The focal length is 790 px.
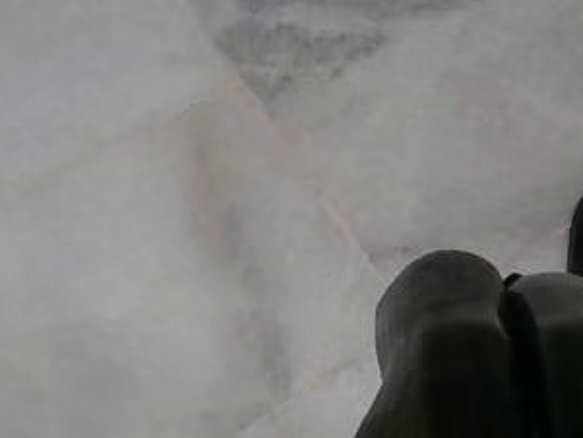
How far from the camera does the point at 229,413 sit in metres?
0.714

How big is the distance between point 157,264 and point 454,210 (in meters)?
0.261

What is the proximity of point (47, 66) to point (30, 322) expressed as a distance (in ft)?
0.741

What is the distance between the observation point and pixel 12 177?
73.6 cm

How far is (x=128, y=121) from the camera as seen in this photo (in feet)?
2.305

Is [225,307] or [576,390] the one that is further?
[225,307]

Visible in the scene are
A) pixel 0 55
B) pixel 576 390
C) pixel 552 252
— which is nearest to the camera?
pixel 576 390

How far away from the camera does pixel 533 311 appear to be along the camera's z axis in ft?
0.247

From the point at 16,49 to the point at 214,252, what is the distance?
0.241m

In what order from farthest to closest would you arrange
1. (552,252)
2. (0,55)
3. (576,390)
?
(0,55)
(552,252)
(576,390)

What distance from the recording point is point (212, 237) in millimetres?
697

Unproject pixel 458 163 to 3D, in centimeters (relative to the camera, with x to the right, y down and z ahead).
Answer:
(13.6, -4.5, 63.2)

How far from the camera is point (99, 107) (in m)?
0.707

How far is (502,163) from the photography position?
0.622 metres

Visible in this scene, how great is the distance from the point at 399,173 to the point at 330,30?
5.11 inches

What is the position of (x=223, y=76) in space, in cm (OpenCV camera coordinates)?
(-5.4, -11.8, 67.5)

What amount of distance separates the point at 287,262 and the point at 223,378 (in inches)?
4.73

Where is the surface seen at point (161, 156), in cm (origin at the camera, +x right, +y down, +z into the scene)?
(-10.7, -5.3, 69.9)

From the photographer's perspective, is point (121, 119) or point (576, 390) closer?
point (576, 390)

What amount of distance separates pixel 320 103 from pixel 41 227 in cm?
27.2

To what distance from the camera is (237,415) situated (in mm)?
712

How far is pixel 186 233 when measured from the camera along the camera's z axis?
702 mm
